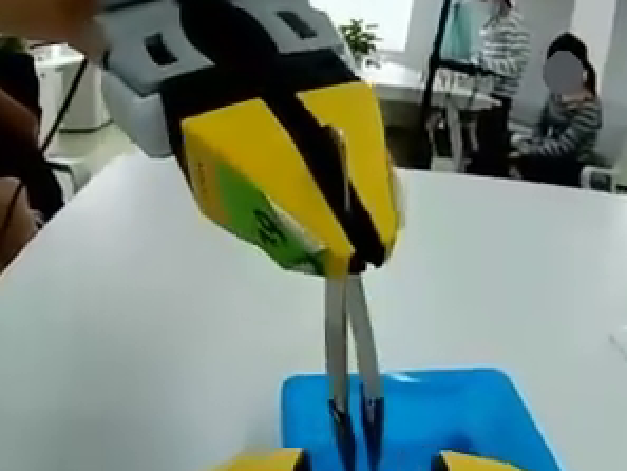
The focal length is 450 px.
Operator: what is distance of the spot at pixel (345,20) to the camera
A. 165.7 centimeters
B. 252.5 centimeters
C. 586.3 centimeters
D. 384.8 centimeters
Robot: D. 384.8 centimeters
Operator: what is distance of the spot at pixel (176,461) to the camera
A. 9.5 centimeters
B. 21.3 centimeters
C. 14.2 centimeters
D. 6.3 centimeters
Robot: B. 21.3 centimeters
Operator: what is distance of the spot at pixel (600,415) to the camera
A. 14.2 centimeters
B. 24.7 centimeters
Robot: B. 24.7 centimeters
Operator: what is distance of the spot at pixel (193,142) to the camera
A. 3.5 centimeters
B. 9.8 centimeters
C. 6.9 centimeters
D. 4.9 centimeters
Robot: B. 9.8 centimeters
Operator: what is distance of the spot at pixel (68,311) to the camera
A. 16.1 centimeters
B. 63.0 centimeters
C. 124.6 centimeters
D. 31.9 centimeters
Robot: D. 31.9 centimeters
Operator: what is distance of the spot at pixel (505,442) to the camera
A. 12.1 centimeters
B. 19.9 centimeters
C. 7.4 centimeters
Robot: B. 19.9 centimeters
